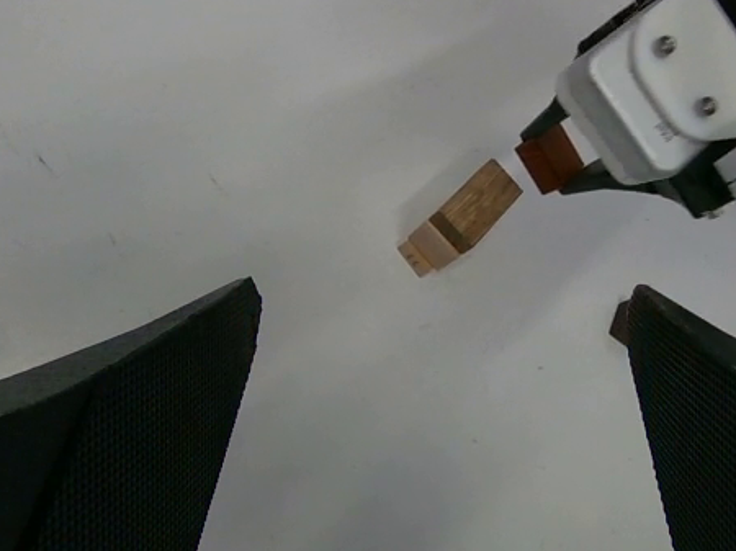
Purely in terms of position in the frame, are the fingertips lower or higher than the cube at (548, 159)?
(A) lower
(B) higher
A
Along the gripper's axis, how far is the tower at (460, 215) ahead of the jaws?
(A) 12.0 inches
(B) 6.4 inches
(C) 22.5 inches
B
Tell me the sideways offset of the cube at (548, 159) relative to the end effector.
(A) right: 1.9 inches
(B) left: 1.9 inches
A
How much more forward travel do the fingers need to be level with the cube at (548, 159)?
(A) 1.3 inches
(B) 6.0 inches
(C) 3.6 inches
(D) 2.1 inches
B
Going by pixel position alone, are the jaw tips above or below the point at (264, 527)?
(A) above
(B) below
A
